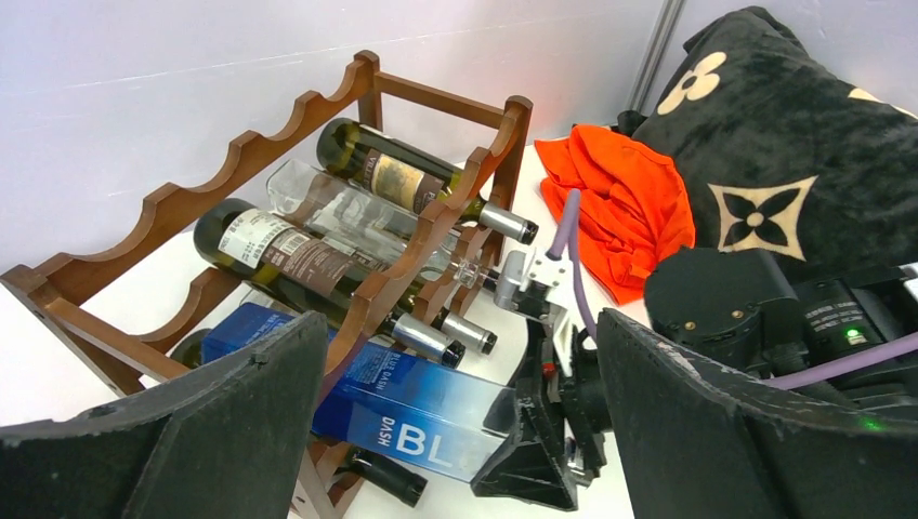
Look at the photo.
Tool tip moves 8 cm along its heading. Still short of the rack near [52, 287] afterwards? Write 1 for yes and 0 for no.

1

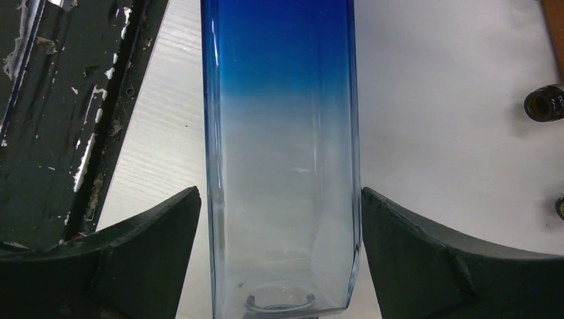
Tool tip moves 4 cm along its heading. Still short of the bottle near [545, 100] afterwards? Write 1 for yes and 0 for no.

1

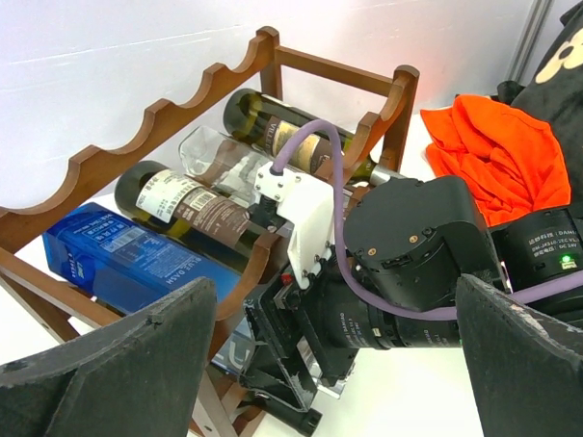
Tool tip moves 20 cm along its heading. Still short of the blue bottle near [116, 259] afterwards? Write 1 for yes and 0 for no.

0

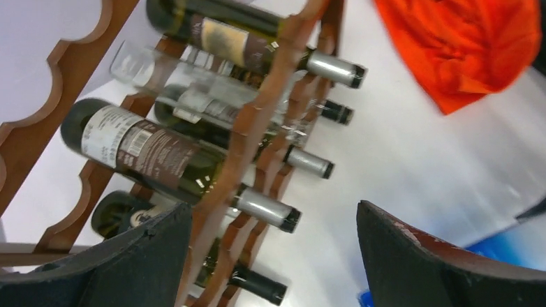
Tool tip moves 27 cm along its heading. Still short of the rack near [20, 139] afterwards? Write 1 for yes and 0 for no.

0

